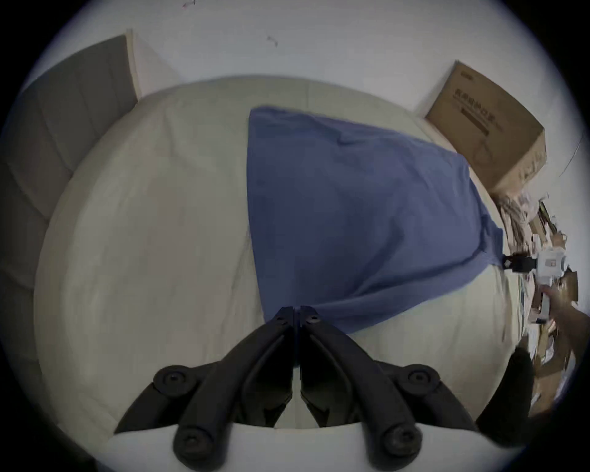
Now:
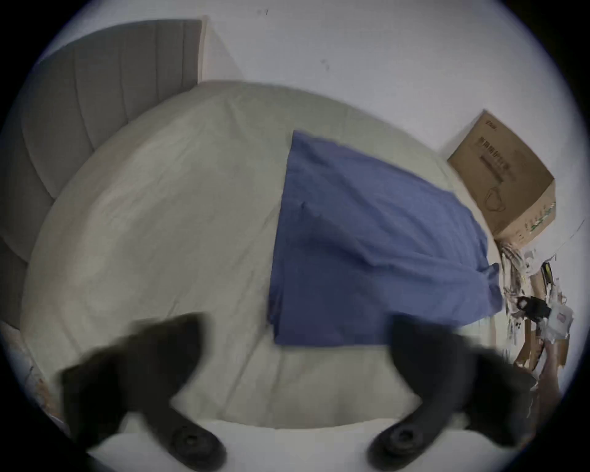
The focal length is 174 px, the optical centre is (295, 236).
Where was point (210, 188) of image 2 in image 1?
[156, 252]
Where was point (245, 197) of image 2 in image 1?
[197, 254]
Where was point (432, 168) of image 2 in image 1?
[413, 131]
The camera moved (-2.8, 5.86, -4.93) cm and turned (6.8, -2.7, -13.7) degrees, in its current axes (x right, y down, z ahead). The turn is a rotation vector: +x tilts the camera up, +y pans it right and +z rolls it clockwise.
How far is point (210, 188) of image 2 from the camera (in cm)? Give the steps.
In image 1: (156, 252)
Lens distortion: too large to triangulate
Depth by eye ~ 19.2 cm
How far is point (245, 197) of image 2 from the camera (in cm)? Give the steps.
In image 1: (197, 254)
Lens distortion: too large to triangulate
Depth by eye ~ 19.7 cm
